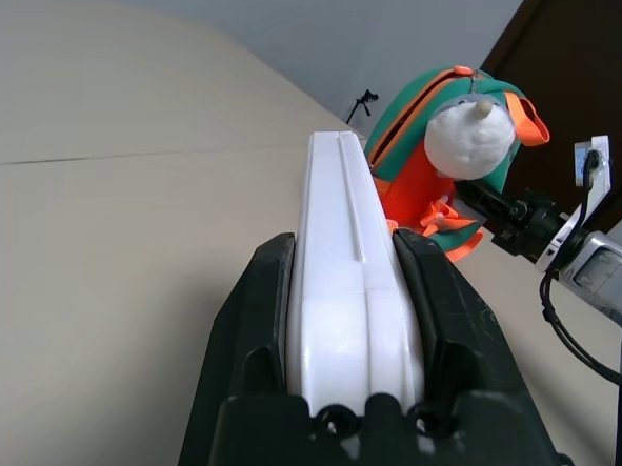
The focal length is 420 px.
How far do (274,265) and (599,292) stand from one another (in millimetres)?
389

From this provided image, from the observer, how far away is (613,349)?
65.3cm

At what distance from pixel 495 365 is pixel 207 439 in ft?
0.164

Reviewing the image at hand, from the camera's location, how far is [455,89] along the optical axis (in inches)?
16.31

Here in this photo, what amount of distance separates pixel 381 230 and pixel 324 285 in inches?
1.23

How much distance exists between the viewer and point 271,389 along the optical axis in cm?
7.8

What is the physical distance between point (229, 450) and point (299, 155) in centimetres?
65.3

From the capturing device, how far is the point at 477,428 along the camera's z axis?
0.061 m

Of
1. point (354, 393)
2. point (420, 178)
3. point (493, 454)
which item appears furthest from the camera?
point (420, 178)

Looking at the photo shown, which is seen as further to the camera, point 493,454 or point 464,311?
point 464,311

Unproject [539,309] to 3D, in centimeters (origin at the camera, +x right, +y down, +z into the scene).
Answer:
(36.6, 12.3, 65.8)

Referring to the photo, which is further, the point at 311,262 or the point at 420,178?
the point at 420,178

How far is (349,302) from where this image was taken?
9.3 centimetres

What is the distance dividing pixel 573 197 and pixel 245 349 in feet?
7.755

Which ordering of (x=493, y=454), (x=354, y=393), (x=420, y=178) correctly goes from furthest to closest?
(x=420, y=178) > (x=354, y=393) > (x=493, y=454)

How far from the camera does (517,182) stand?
2168 millimetres

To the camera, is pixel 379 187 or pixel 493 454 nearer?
pixel 493 454

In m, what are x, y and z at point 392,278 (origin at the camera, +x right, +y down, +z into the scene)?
(0.019, 0.011, 0.099)

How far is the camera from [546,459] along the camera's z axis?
57mm

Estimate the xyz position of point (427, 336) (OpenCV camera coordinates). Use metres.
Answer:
(0.023, 0.021, 0.083)

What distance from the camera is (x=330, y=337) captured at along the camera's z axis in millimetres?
86

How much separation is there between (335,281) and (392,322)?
0.058 ft

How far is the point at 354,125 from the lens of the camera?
8.974ft
